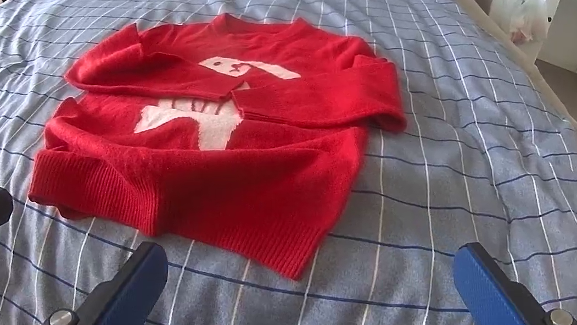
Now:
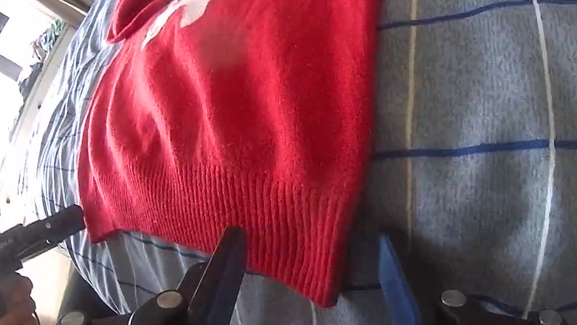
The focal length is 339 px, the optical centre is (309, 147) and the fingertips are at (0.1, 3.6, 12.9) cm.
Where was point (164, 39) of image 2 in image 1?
[172, 147]
